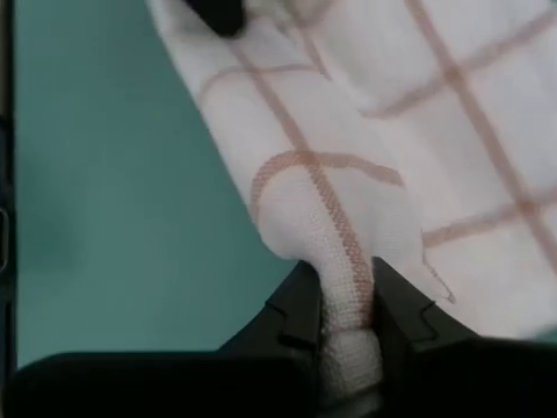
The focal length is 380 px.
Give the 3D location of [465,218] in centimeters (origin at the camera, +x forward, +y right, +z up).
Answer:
(18.3, 9.3, -0.5)

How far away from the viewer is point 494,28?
18.8 cm

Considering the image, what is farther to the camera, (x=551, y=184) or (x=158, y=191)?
(x=158, y=191)

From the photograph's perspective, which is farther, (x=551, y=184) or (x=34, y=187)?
(x=34, y=187)

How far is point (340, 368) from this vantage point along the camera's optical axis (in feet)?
0.254

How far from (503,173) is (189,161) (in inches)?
6.85

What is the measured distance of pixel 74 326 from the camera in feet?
0.813

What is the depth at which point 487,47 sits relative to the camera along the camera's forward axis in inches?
7.40

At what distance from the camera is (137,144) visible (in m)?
0.247

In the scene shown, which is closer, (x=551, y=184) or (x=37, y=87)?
(x=551, y=184)

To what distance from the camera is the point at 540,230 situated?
0.170m

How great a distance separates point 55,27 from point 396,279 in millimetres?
314

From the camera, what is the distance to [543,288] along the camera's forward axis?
0.539ft

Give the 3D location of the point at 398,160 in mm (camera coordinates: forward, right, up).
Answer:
(197, 64, 25)

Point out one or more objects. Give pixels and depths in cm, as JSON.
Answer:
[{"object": "roll", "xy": [341, 289], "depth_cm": 8.5}]

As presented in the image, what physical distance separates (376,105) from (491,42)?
65 mm

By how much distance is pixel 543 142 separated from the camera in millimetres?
175

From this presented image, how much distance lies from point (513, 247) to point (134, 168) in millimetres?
222
